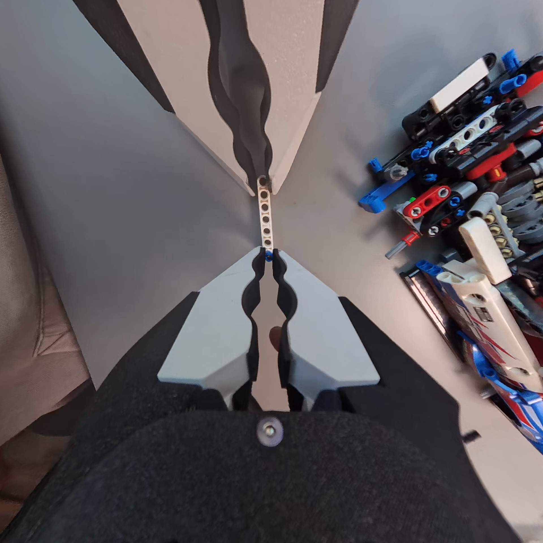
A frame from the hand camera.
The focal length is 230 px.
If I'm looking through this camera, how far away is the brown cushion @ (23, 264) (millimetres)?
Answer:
160 millimetres or so.
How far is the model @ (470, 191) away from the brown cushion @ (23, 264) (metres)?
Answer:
The distance is about 0.287 metres.
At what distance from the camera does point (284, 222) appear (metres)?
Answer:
The camera is 0.162 metres from point (284, 222).
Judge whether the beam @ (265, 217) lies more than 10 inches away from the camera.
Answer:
no
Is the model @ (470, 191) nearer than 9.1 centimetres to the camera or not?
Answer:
no
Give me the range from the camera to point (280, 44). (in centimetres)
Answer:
It's 7.8 centimetres away.
